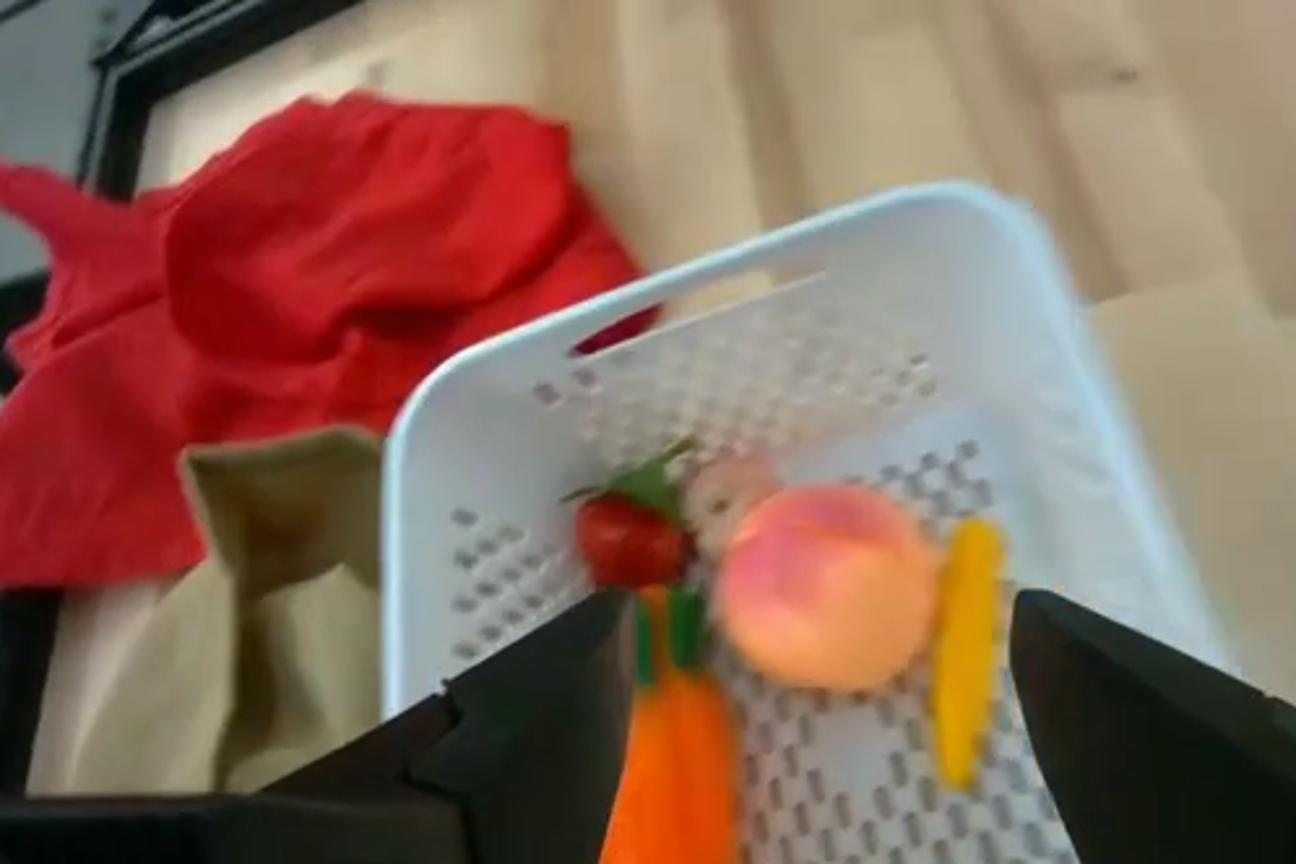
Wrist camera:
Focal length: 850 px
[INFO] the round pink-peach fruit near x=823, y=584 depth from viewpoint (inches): 7.6
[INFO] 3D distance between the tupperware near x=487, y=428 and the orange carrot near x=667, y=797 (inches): 3.9
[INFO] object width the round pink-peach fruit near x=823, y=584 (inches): 2.1
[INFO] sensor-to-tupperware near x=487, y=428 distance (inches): 8.1
